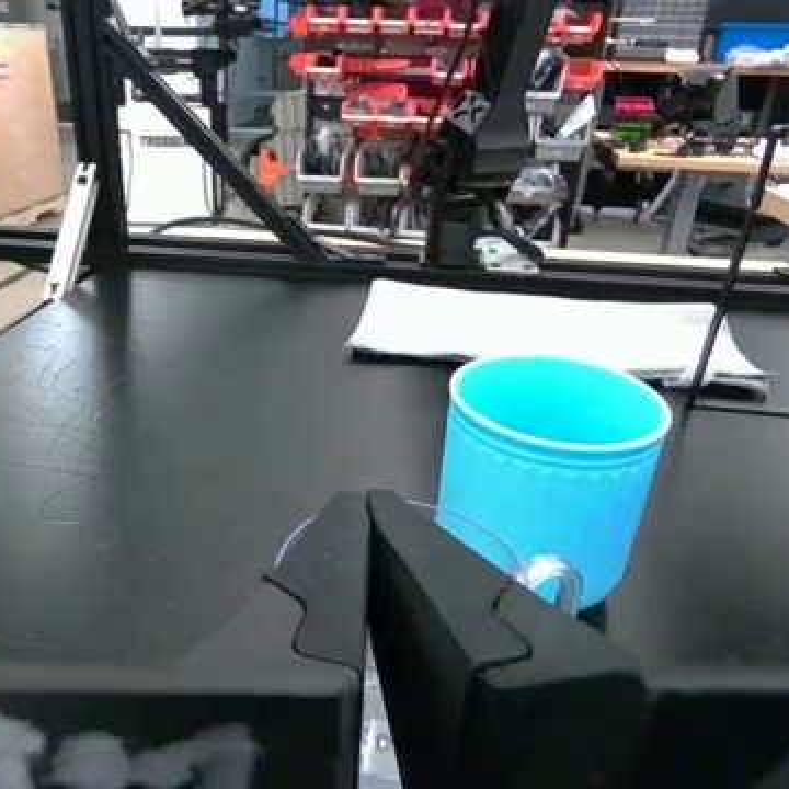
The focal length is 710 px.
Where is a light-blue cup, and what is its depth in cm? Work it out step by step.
Pixel: (579, 496)
Edges: (446, 440), (645, 502)
Span in pixels = √((645 - 446)² + (502 - 440)²) = 208 px
Actual span ≈ 8.0 cm
Depth = focal length × actual span / span in pixels = 710 × 8.0 / 208 = 27.3 cm
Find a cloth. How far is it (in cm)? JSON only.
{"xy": [424, 321], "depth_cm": 60.5}
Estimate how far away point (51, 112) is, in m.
3.909
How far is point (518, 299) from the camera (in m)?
0.652
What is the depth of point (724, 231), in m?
2.962
